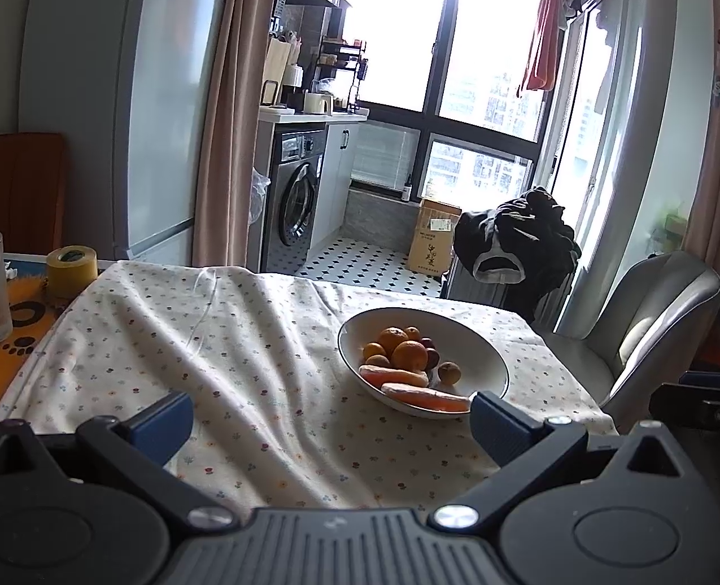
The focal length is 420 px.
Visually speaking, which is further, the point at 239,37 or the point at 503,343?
the point at 239,37

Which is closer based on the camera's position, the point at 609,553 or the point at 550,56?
the point at 609,553

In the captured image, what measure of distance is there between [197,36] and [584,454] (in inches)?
50.59

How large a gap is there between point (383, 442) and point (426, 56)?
9.465 ft

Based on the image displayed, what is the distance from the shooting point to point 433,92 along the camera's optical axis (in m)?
2.66

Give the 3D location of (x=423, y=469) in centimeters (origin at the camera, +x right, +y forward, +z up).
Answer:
(6.1, 36.9, -16.6)

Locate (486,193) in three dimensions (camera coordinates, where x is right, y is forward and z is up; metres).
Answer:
(0.915, 2.875, 0.705)

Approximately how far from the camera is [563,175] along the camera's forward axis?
2022 millimetres

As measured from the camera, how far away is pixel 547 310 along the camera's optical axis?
1.46 meters

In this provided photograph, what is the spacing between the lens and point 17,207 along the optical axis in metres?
0.82

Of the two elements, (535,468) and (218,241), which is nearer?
(535,468)

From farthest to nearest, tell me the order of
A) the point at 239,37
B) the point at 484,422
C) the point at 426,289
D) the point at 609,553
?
1. the point at 426,289
2. the point at 239,37
3. the point at 484,422
4. the point at 609,553

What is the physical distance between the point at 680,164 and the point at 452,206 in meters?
1.70

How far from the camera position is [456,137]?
2.75 metres

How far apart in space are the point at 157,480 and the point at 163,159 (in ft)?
3.84

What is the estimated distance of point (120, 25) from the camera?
2.449 ft

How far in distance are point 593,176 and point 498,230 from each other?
0.57 m

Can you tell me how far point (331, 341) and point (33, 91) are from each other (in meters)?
1.19

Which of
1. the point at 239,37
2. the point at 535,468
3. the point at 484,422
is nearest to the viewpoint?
the point at 535,468

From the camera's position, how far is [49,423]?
0.29 m

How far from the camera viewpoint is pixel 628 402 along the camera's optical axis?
92.8cm

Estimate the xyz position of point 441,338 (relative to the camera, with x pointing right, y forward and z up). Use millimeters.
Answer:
(108, 544, -60)

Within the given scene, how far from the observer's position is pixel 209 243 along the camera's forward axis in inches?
53.20
